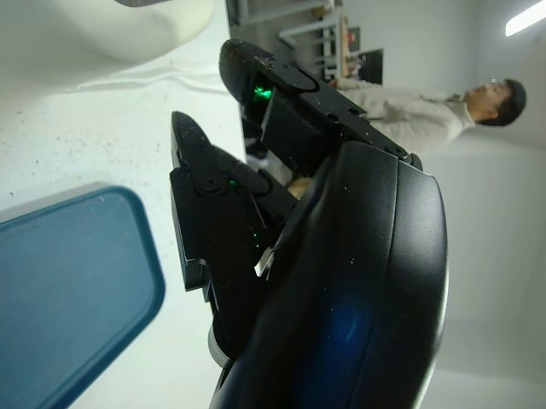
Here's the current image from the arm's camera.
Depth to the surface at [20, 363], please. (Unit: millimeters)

192 millimeters

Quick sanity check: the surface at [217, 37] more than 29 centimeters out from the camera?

yes

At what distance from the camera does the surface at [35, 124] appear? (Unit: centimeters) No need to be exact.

20 centimeters

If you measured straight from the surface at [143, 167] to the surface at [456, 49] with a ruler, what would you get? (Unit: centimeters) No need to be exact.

373 centimeters

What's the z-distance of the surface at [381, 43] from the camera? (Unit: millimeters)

3007 millimeters

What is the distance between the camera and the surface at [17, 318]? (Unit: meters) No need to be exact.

0.19 meters

